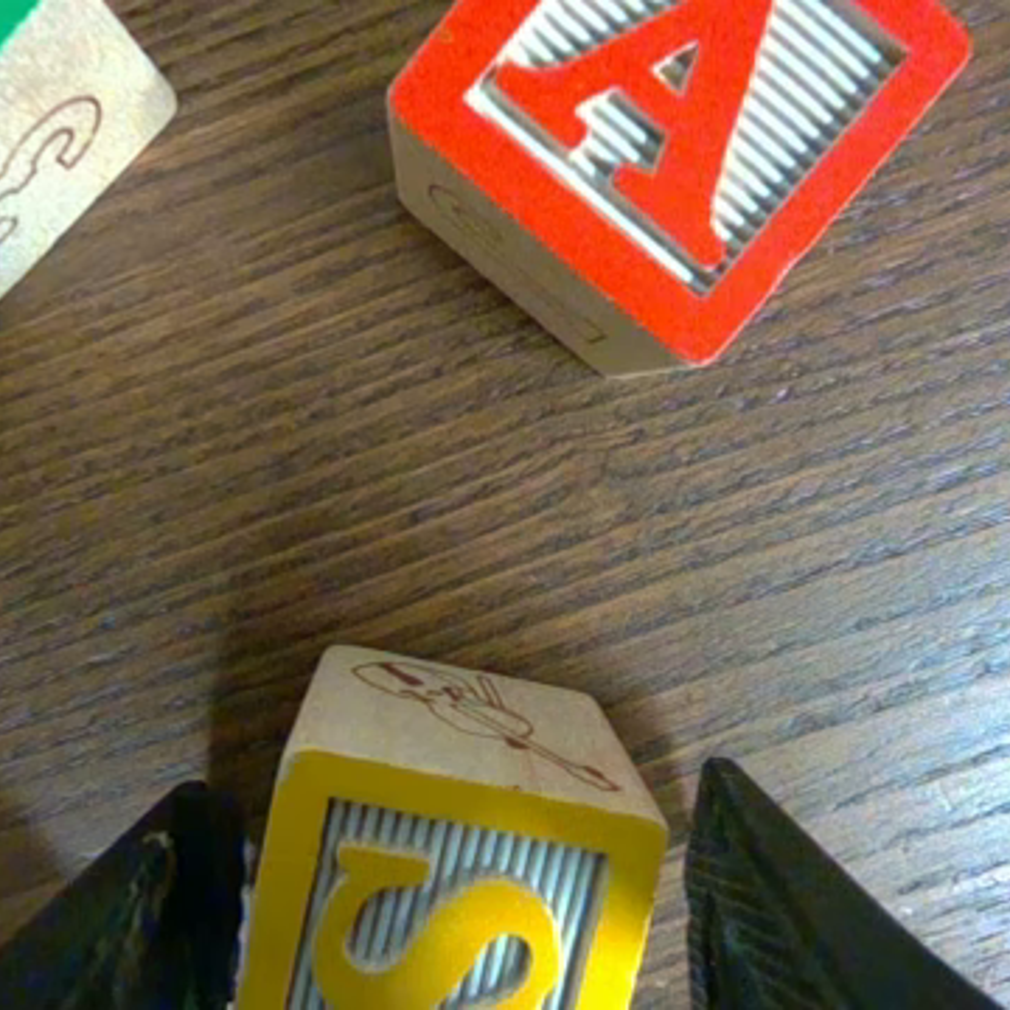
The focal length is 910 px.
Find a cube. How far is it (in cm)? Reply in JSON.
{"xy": [464, 851], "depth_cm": 6.9}
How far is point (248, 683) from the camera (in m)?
0.10
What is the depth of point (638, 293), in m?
0.07
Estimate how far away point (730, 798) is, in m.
0.09
